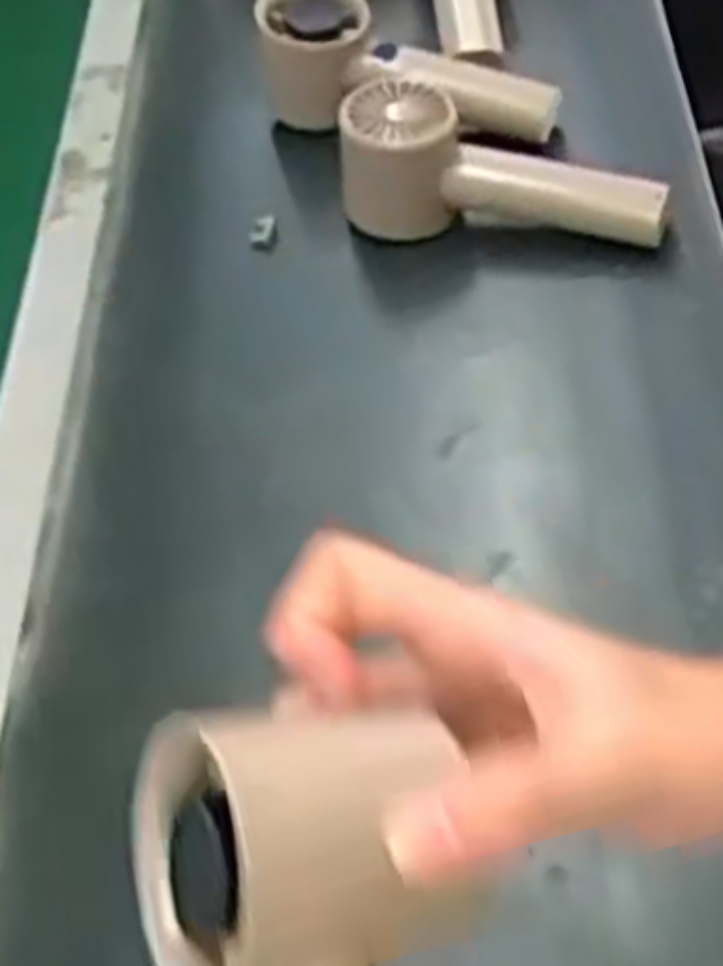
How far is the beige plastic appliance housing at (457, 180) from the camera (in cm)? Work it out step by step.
Opposite edges: (340, 181), (668, 190)
Real size: about 15.9 cm
Apparent size = sqrt((668 - 340)^2 + (190 - 181)^2) = 328 px
Focal length: about 1400 px
Distance from the camera = focal length * real size / apparent size = 1400 * 15.9 / 328 = 67.9 cm
